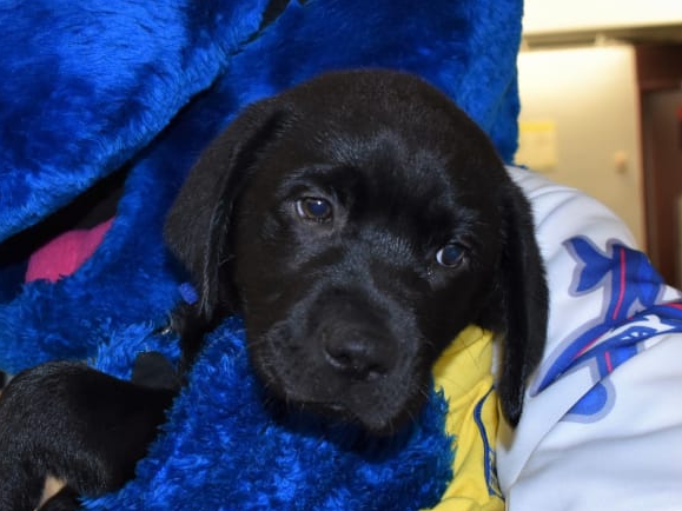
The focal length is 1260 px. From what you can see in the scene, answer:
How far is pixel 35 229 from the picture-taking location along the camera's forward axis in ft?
3.45

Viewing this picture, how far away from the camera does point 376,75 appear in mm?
903

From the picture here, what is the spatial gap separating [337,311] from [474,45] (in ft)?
0.84

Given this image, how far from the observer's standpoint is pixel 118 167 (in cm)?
98

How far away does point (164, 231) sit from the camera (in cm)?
97

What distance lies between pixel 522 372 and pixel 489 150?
17 cm

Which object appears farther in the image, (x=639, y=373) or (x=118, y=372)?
(x=118, y=372)

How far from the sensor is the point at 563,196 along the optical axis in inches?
41.2

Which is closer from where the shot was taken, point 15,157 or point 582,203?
point 15,157

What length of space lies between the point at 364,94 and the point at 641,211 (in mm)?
11280

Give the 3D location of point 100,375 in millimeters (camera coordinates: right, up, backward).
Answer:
(-183, -91, -952)

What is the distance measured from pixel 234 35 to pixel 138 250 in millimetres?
188

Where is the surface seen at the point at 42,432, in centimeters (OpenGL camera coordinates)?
(-22, -13, -92)

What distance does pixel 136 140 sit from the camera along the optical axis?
2.95ft

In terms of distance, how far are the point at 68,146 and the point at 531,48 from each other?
32.5 ft

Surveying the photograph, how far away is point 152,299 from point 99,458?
0.14 m

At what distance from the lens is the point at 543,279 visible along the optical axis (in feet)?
3.02

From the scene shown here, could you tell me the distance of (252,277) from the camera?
0.95 m

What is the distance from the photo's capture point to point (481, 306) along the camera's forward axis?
1.00 metres

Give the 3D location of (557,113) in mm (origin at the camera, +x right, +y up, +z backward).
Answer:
(1856, 1225, -10975)
